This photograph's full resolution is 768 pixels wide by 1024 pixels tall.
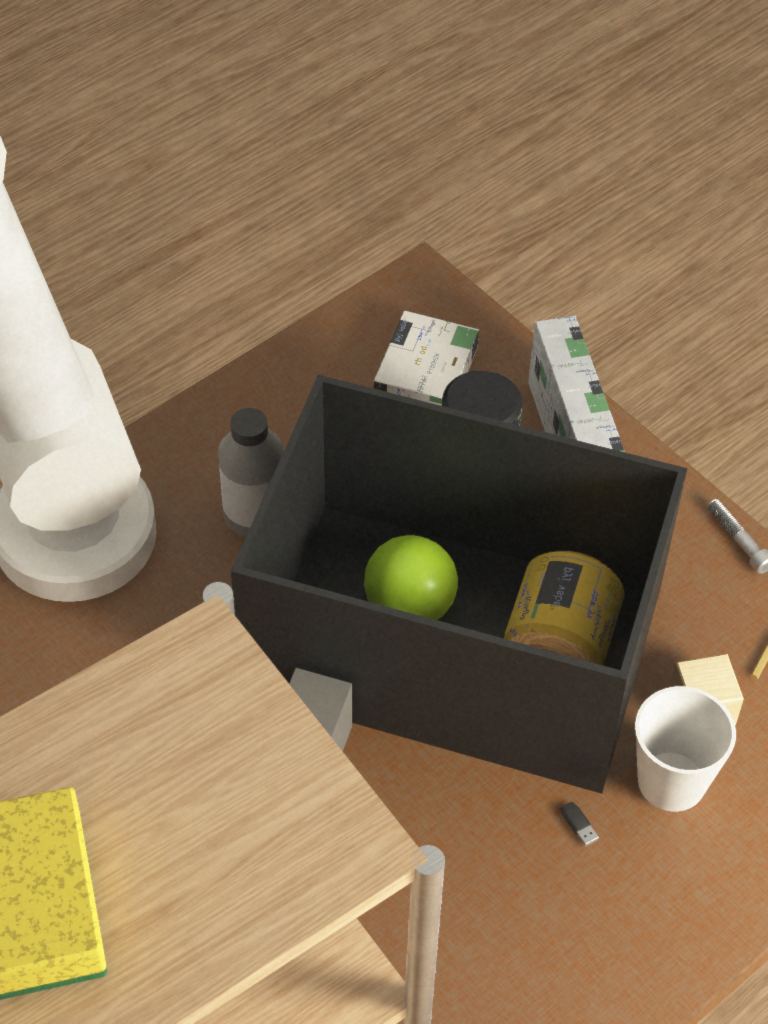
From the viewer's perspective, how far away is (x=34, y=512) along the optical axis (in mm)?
1548

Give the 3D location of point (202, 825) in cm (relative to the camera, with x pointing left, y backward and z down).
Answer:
(9.9, -108.5, 17.1)

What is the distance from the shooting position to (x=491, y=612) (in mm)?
1644

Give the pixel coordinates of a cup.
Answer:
[681, 743]

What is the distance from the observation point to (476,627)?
1.635 m

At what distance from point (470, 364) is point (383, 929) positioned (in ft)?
1.829

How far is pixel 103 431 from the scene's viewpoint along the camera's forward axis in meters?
1.523

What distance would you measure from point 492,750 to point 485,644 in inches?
5.79

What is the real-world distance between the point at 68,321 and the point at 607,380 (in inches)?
31.86

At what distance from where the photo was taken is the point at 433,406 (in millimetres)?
1558

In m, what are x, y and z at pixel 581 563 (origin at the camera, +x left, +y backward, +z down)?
(-0.157, -1.575, 0.041)

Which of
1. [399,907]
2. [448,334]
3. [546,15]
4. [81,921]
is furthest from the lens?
[546,15]

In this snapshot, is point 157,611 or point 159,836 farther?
point 157,611

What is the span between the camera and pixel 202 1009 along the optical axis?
1.027 metres

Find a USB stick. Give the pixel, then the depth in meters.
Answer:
(579, 823), 1.525 meters

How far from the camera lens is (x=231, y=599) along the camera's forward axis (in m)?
1.174

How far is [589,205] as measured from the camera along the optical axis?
313.6cm

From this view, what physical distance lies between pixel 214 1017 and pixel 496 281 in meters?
1.953

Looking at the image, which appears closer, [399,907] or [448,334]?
[399,907]
